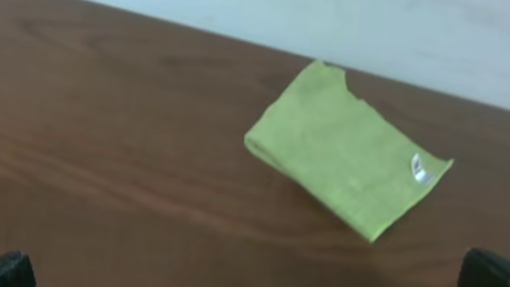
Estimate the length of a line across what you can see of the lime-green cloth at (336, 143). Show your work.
Physical size: about 19.2 cm
Edge pixels: (280, 97), (412, 207)
Size in pixels = sqrt((412 - 280)^2 + (207 - 97)^2) = 172 px
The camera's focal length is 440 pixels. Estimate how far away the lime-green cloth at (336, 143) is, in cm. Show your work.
Distance = focal length * physical size / size in pixels = 440 * 19.2 / 172 = 49.1 cm
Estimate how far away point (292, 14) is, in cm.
63.9
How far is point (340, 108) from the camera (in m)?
0.557
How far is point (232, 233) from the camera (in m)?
0.390
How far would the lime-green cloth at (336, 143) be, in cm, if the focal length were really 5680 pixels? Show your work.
Distance = focal length * physical size / size in pixels = 5680 * 19.2 / 172 = 634.0 cm
